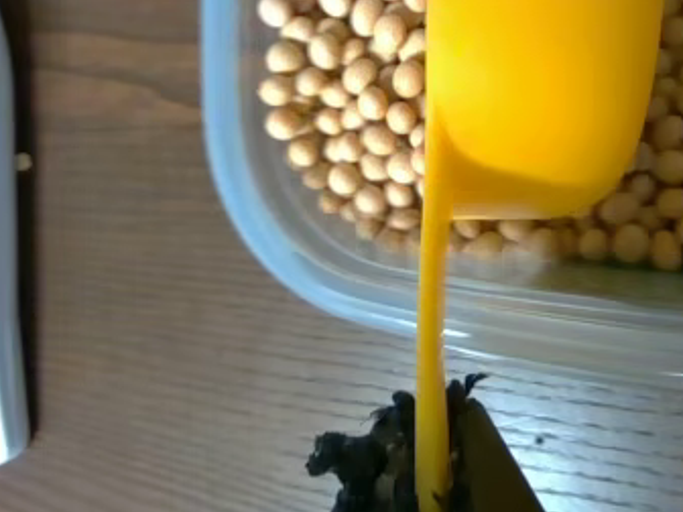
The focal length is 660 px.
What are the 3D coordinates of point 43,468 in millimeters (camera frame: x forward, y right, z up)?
(288, -120, -86)

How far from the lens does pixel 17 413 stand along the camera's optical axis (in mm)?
277

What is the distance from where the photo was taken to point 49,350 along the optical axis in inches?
10.89

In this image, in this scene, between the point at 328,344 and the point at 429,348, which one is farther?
the point at 328,344

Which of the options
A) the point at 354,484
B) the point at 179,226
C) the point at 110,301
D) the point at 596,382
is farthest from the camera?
the point at 110,301

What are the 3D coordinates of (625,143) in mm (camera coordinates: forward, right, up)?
(89, 40, 16)

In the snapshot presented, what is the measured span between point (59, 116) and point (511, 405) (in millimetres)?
194

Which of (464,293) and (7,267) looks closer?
(464,293)

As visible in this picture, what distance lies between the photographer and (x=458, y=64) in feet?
0.282

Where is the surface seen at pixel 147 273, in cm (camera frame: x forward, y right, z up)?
(24.5, -6.8, -0.6)

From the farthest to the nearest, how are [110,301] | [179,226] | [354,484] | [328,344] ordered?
[110,301] > [179,226] > [328,344] > [354,484]

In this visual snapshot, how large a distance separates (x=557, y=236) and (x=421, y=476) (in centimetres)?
6.1

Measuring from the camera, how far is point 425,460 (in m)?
0.079

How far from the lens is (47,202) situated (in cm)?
26.6

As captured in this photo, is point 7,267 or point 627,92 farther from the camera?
point 7,267

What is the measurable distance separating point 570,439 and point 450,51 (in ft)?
0.420

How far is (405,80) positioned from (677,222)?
5.6 cm

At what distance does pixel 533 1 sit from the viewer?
83 millimetres

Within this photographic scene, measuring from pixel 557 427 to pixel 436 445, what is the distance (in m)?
0.114

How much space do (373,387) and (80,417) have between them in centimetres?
13.2

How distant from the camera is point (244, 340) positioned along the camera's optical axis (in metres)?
0.227

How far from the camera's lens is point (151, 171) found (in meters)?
0.238

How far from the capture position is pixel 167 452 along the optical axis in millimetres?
252
